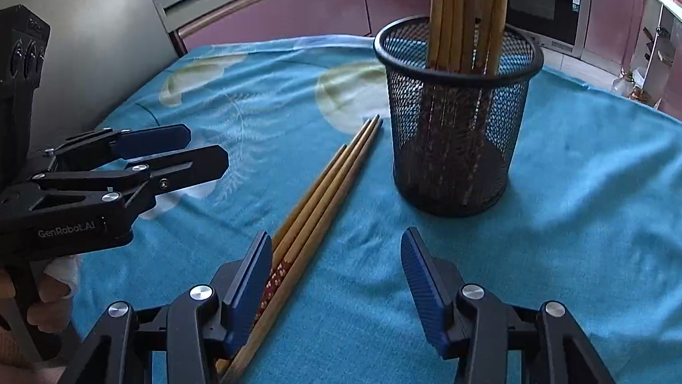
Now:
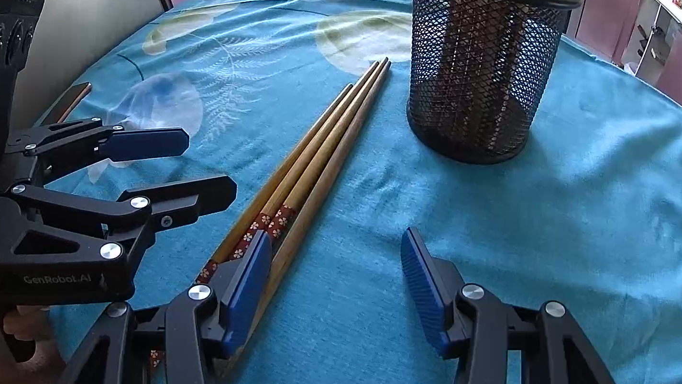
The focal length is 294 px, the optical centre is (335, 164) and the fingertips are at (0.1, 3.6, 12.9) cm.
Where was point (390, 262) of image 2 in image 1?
[368, 306]
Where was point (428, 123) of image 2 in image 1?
[409, 182]
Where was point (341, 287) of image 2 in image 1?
[328, 325]
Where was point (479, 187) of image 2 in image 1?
[453, 241]
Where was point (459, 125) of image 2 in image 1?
[435, 185]
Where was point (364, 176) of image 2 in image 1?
[351, 233]
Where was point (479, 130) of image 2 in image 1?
[454, 188]
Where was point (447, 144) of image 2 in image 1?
[426, 201]
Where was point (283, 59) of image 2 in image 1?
[286, 117]
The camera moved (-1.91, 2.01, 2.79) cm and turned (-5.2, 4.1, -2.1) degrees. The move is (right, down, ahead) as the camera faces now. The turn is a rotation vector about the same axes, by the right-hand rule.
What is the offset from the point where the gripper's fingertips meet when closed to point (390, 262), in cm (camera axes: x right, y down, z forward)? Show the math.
Match in image 1: (368, 306)
Lens distortion: small
Without the rotation = (368, 306) rotated by (5.2, -4.1, 2.1) degrees = (341, 274)
Disparity in x = 341 - 390 = -49 px
Pixels from centre = 341 - 335 = 6 px
Depth = (focal length * move right - pixels from centre * move ahead) / disparity = (294 * (-1.91) - 6 * 2.79) / (-49) = (-561.54 - 16.74) / (-49) = -578.28 / (-49) = 11.8 cm
Right of the camera ≈ 2.3 cm
Down from the camera ≈ 4.1 cm
Offset = (right, down, depth) - fingertips = (2.3, 4.1, 11.8) - (0.1, 3.6, 12.9) = (2.2, 0.5, -1.1) cm
Between the fingers? maybe
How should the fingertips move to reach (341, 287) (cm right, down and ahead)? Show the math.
Match in image 1: (328, 325)
Lens distortion: large, but it mostly cancels out here
Without the rotation = (328, 325) rotated by (5.2, -4.1, 2.1) degrees = (302, 292)
Disparity in x = 302 - 341 = -39 px
Pixels from centre = 302 - 335 = -33 px
Depth = (focal length * move right - pixels from centre * move ahead) / disparity = (294 * (-1.91) - (-33) * 2.79) / (-39) = (-561.54 - (-92.07)) / (-39) = -469.47 / (-39) = 12.0 cm
Right of the camera ≈ 0.3 cm
Down from the camera ≈ 5.4 cm
Offset = (right, down, depth) - fingertips = (0.3, 5.4, 12.0) - (0.1, 3.6, 12.9) = (0.2, 1.8, -0.9) cm
Between the fingers? maybe
